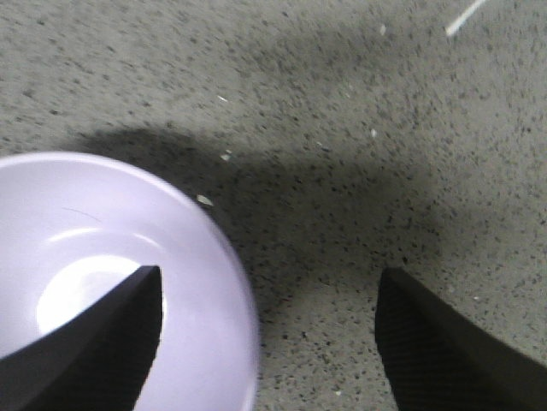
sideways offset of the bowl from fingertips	7.8 centimeters to the left
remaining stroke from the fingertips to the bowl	6.3 centimeters
